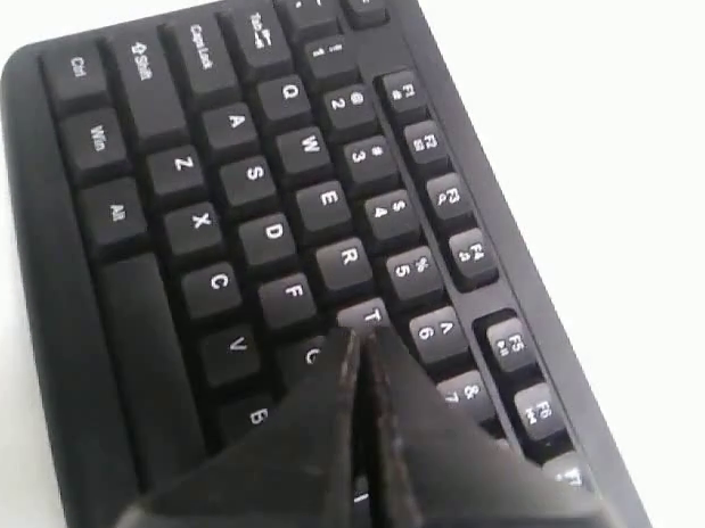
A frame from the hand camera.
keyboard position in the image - [218, 171]
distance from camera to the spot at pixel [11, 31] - 192 millimeters.
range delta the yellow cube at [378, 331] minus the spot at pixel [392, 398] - Not in frame.
